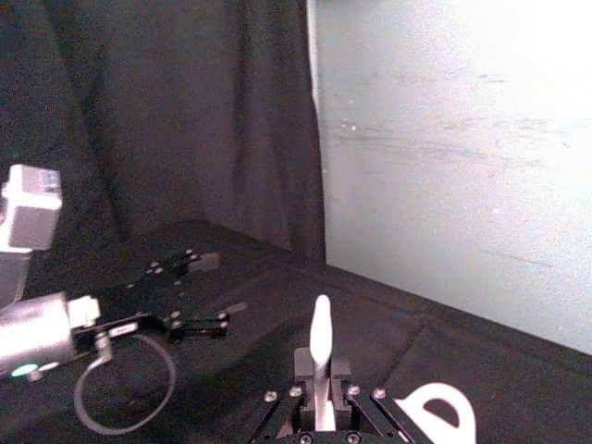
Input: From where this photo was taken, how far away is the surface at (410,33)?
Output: 709 mm
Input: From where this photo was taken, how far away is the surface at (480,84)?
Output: 661 mm
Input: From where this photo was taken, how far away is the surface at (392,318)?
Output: 485 mm
